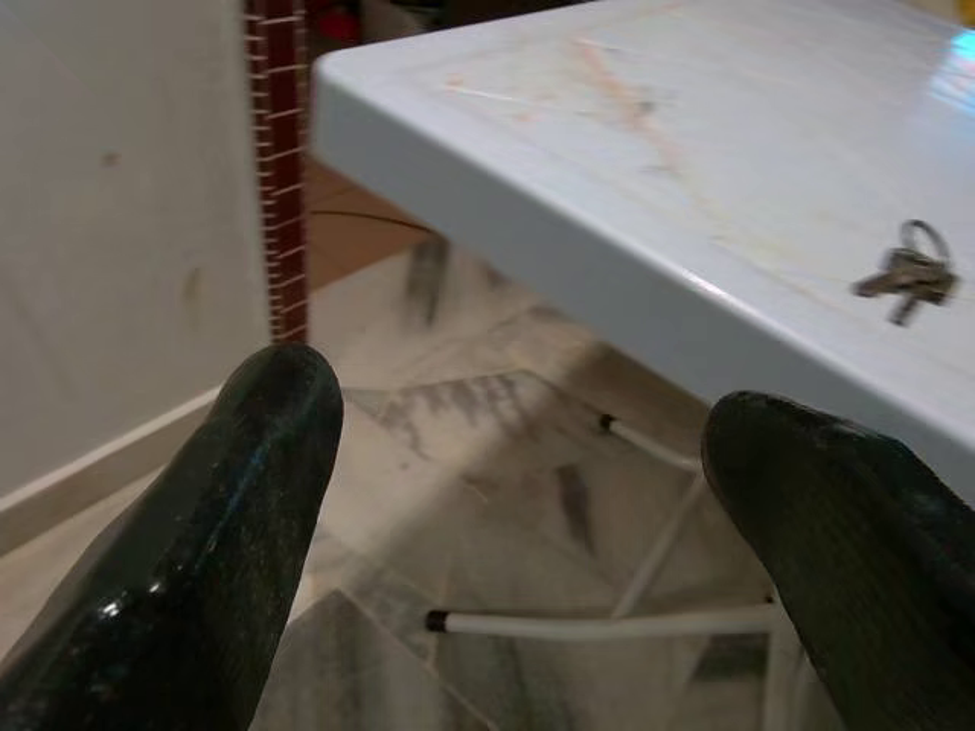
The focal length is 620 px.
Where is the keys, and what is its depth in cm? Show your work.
Position in the image: (907, 274)
Edges: (885, 254), (944, 302)
Apparent span = √((944 - 885)² + (302 - 254)²) = 76 px
Actual span ≈ 2.9 cm
Depth = focal length · actual span / apparent span = 620 · 2.9 / 76 = 23.7 cm
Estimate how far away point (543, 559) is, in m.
0.885
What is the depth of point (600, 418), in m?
1.066
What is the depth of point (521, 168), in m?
0.242
